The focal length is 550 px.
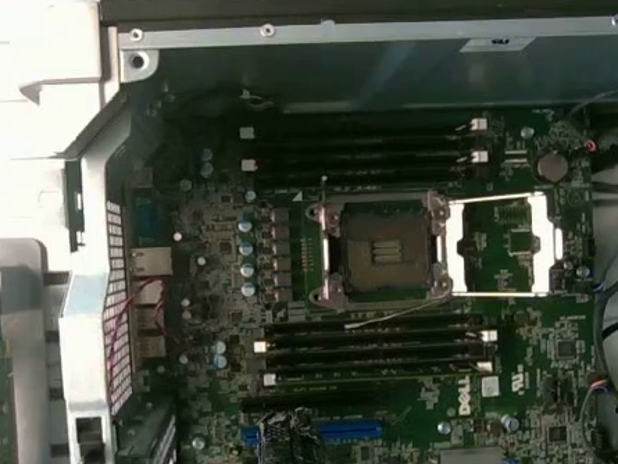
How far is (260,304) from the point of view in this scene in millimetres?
356

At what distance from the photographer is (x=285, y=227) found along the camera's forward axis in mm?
356

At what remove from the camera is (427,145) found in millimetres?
369

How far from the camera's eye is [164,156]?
0.353 metres

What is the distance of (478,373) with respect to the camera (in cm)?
36.1

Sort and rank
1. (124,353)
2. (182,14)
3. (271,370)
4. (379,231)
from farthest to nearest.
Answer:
(379,231) → (271,370) → (124,353) → (182,14)

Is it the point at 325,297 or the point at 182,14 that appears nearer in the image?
the point at 182,14

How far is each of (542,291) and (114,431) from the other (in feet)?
0.818

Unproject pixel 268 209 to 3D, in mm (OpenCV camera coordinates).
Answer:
(-27, -14, 359)

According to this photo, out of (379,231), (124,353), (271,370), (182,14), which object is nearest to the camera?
(182,14)

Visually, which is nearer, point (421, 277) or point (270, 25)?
point (270, 25)

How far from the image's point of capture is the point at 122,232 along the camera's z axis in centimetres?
31.0

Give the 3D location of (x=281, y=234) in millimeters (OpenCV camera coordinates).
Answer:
(-18, 2, 356)

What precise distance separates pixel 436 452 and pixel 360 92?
0.239 m

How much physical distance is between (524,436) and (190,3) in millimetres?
337

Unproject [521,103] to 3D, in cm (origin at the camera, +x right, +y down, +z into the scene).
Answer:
(13.9, -8.4, 37.9)

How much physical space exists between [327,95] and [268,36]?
12.2cm

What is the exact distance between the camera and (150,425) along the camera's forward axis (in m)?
0.282

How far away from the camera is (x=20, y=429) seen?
0.348 m

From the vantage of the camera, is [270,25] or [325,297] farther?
[325,297]

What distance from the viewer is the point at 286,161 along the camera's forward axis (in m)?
0.359

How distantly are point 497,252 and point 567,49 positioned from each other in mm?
143

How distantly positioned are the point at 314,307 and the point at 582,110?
22.1cm
